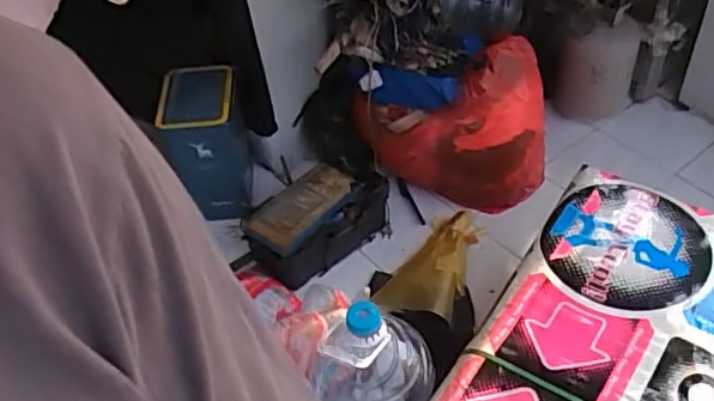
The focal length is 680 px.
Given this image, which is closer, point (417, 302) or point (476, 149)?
point (417, 302)

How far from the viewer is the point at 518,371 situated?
1.177 meters

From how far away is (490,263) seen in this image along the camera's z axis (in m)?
1.894

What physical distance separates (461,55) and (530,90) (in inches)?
8.90

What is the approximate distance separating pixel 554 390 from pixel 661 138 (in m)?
1.323

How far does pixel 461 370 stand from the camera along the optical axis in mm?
1196

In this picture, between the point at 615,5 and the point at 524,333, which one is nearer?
the point at 524,333

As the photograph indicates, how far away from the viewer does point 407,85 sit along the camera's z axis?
5.951ft

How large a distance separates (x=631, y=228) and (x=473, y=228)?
526 mm

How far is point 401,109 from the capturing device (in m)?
1.855

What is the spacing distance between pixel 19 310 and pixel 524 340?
3.737 ft

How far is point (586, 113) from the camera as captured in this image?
2272 millimetres

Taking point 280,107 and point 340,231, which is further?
point 280,107

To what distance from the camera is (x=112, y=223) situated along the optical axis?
0.696 ft

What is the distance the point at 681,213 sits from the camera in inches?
55.54

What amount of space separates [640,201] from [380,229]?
71.8cm

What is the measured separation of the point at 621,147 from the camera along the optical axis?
7.111 ft

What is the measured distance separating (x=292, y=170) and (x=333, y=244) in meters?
0.333

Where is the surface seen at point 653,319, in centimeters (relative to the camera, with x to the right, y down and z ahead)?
(57.2, 22.7, 122.9)

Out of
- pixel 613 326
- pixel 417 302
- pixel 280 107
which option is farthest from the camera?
pixel 280 107

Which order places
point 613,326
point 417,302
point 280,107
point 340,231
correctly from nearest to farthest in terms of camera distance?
point 613,326 < point 417,302 < point 340,231 < point 280,107

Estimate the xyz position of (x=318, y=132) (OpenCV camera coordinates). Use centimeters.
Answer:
(-9.9, -18.8, 198.2)

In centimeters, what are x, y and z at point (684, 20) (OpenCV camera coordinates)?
(100.9, -54.8, 203.5)
